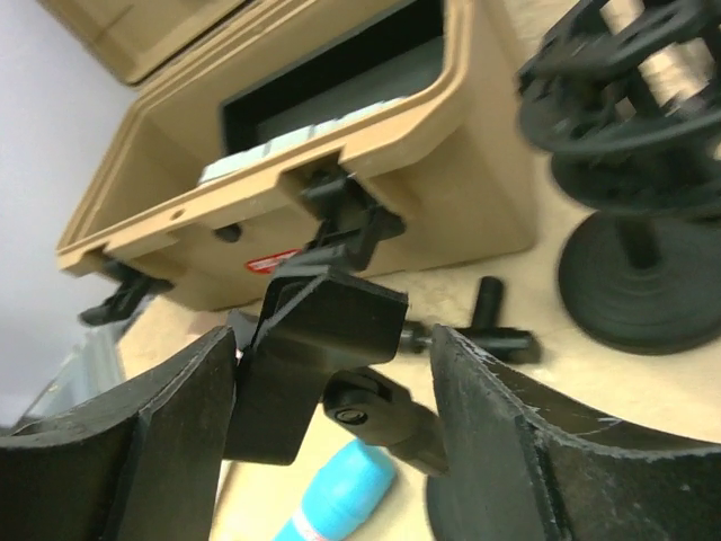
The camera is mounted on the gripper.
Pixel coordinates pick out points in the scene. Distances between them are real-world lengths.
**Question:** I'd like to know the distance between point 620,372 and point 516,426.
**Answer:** As the crow flies, point 620,372 to point 516,426 is 254 mm.

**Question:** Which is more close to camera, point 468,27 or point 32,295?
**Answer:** Point 468,27 and point 32,295 differ in depth, and the closer of them is point 468,27.

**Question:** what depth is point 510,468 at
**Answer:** Judging by eye, point 510,468 is 84 mm from the camera.

